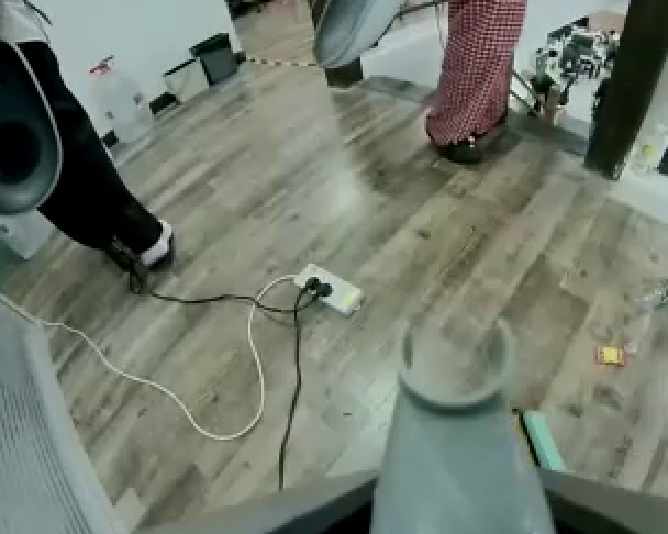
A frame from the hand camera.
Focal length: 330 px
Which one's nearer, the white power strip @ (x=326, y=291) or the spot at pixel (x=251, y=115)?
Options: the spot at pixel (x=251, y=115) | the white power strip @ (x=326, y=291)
the white power strip @ (x=326, y=291)
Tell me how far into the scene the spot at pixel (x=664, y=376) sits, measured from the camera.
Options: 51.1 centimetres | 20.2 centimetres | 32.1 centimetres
51.1 centimetres
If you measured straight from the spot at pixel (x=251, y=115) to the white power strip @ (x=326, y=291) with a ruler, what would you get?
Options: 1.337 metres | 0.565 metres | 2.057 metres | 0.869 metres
1.337 metres
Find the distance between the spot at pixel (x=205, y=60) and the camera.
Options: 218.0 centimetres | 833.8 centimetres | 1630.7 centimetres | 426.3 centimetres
218.0 centimetres
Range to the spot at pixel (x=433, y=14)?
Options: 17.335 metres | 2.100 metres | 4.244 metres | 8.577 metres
2.100 metres
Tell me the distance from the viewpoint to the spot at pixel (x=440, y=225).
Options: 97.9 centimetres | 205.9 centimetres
97.9 centimetres
